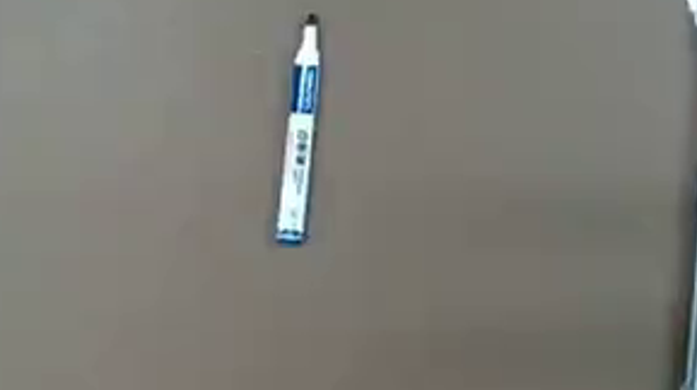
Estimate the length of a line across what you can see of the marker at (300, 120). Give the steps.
True size ≈ 13.7 cm
Endpoints: (289, 244), (311, 14)
Size in pixels = √((311 - 289)² + (244 - 14)²) = 231 px
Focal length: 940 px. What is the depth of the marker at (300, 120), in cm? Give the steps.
Depth = focal length · true size / size in pixels = 940 · 13.7 / 231 = 55.7 cm
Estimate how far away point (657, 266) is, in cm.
57.1
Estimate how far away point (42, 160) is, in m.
0.57
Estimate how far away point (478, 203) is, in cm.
56.8
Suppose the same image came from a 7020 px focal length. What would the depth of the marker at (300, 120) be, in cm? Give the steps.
Depth = focal length · true size / size in pixels = 7020 · 13.7 / 231 = 416.3 cm
